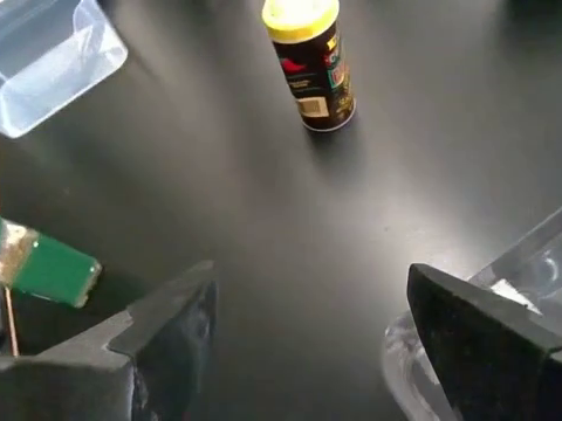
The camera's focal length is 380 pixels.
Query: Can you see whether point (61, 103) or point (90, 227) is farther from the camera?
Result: Point (61, 103).
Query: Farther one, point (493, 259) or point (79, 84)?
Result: Point (79, 84).
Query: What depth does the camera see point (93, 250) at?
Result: Approximately 35.8 cm.
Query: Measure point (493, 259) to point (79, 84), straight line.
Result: Approximately 48.4 cm.
